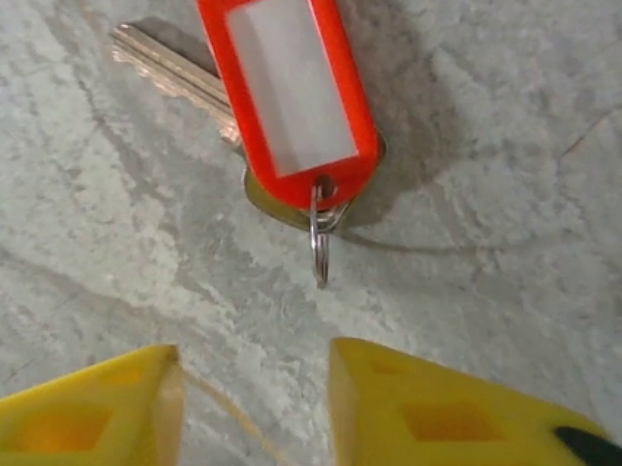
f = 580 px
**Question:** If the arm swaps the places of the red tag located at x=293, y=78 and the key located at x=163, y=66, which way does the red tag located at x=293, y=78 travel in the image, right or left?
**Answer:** left

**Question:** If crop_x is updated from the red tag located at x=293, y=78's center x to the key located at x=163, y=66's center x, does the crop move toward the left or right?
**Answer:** left

